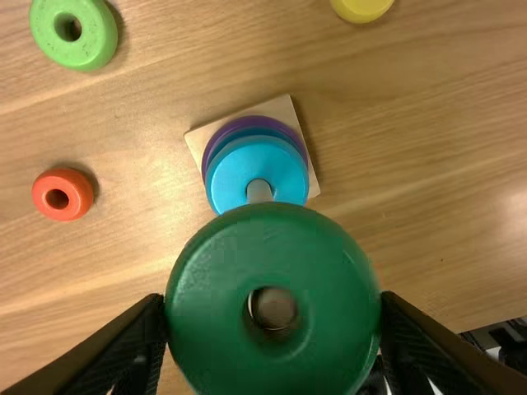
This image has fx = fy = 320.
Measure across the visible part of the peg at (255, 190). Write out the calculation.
Actual size ≈ 1.5 cm
Opposite edges: (246, 192), (270, 189)
Size in pixels = √((270 − 246)² + (192 − 189)²) = 24 px
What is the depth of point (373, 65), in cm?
24.7
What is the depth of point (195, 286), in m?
0.08
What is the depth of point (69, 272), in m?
0.29
